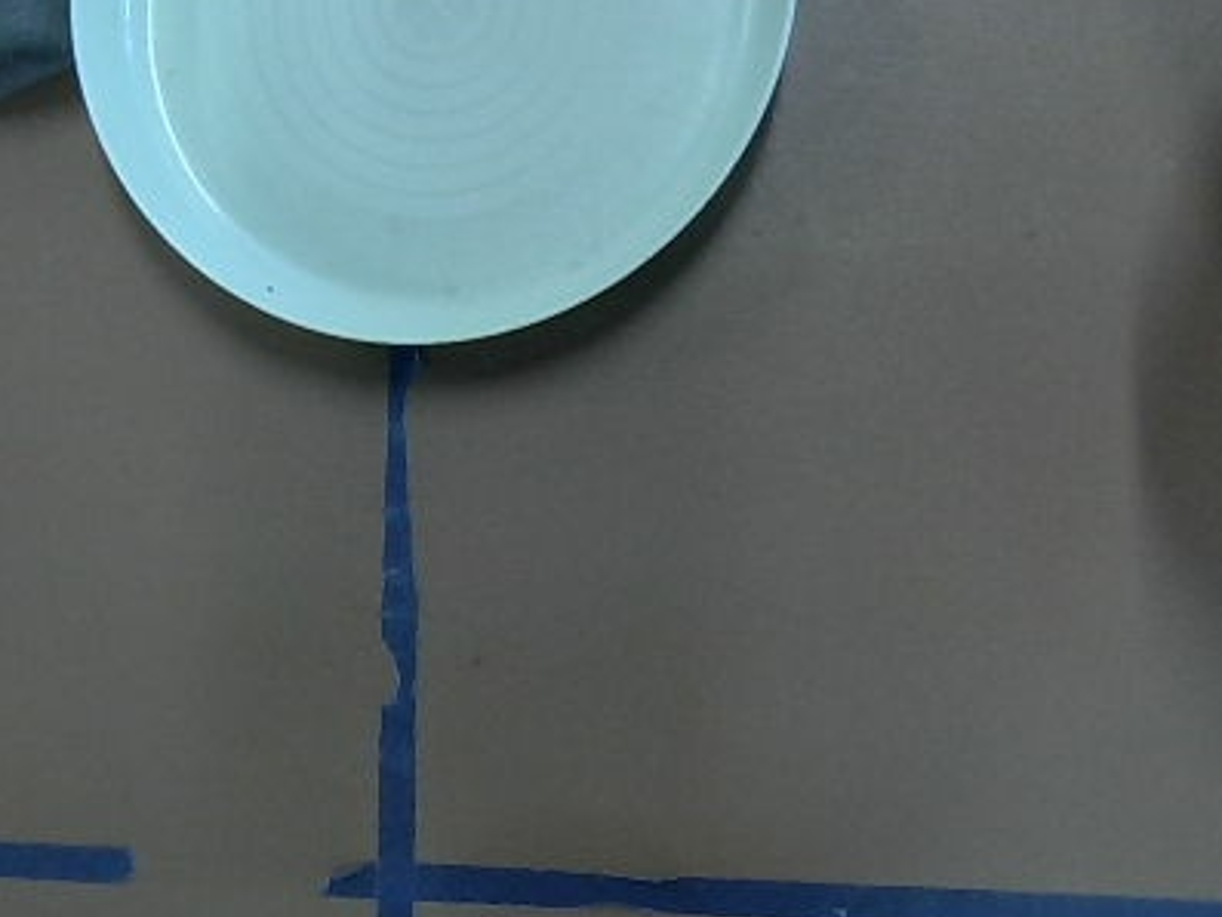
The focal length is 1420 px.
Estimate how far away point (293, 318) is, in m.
0.37
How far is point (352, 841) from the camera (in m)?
0.38
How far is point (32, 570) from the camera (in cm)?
39.1
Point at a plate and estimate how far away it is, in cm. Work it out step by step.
Position in the image: (429, 38)
Endpoints: (78, 56), (783, 56)
Span in pixels = 783 - 78 = 705 px
Real span ≈ 18.3 cm
Distance = focal length * real span / span in pixels = 1420 * 18.3 / 705 = 36.9 cm
